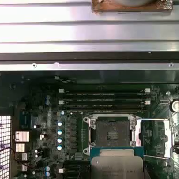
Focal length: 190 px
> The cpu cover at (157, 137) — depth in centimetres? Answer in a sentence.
The distance between the lens and the cpu cover at (157, 137) is 31.3 centimeters.
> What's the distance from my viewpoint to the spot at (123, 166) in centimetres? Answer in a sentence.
In camera coordinates, the spot at (123, 166) has a depth of 14.6 centimeters.
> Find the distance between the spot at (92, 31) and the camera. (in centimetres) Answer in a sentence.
In this image, the depth of the spot at (92, 31) is roughly 36.7 centimeters.
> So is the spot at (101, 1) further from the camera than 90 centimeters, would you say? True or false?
False.
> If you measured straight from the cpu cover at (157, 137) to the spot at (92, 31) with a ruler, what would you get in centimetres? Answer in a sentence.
The real-world distance between the cpu cover at (157, 137) and the spot at (92, 31) is approximately 23.1 centimeters.
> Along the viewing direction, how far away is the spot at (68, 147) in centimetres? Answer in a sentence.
The camera depth at the spot at (68, 147) is 32.8 centimeters.
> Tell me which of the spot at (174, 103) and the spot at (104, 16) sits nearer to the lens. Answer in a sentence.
The spot at (174, 103) and the spot at (104, 16) differ in depth, and the closer of them is the spot at (174, 103).
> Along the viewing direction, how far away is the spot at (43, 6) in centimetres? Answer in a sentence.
The spot at (43, 6) appears at a camera distance of 38.3 centimeters.
